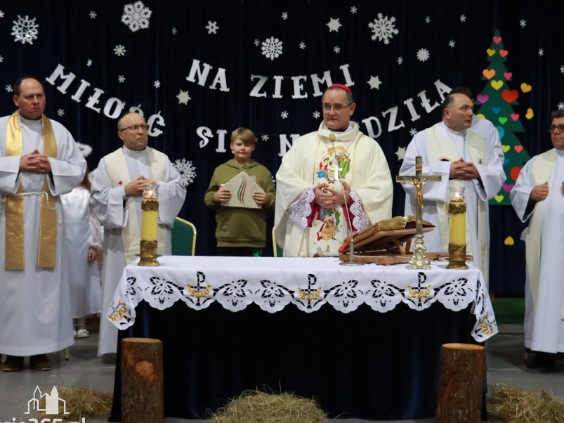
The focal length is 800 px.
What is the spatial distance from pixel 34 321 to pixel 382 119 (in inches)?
155

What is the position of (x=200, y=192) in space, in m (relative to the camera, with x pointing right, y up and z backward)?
(-0.78, 0.18, -7.66)

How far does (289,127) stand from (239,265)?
13.3ft

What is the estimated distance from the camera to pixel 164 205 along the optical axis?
547 centimetres

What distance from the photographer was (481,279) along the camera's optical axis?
3597 mm

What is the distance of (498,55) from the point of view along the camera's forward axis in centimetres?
761

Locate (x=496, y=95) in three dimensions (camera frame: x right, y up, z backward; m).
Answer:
(2.05, 1.11, -7.66)

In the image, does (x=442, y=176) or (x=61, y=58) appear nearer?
(x=442, y=176)

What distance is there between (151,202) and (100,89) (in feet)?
13.2

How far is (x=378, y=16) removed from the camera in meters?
7.60

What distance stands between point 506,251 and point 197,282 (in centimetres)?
518

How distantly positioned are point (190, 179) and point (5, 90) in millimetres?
1898

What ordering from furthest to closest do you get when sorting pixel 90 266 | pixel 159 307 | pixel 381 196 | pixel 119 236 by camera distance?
pixel 90 266, pixel 119 236, pixel 381 196, pixel 159 307

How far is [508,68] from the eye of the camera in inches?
301

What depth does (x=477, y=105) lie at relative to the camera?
7706mm

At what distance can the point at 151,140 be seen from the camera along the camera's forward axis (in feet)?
25.1

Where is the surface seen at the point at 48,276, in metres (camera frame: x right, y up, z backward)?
(-1.49, -0.41, -5.14)

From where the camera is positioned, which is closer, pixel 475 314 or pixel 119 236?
pixel 475 314

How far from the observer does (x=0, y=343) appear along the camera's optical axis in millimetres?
5066

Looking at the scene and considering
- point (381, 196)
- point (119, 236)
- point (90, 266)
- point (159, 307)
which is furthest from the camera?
point (90, 266)

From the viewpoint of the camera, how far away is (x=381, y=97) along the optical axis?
764cm

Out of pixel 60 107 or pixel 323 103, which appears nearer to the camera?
pixel 323 103

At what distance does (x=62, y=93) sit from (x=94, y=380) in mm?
3584
